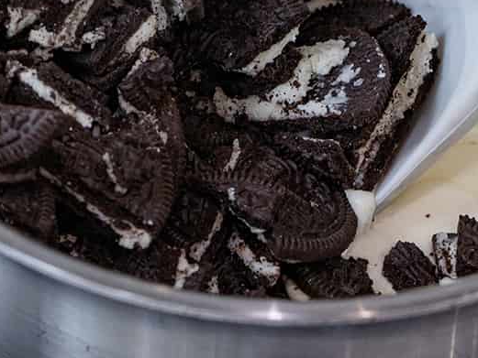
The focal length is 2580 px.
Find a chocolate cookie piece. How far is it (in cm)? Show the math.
Pixel: (321, 88)
Endpoints: (222, 116), (388, 66)
Size in the image = √((388 - 222)² + (116 - 66)²) = 173 px
Real size ≈ 4.0 cm
Distance from the camera = focal length × real size / size in the image = 2580 × 4.0 / 173 = 59.7 cm
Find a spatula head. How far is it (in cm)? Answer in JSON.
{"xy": [477, 52], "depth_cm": 59.7}
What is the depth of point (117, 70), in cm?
56.9
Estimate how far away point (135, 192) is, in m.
0.543
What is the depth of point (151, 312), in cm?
49.1
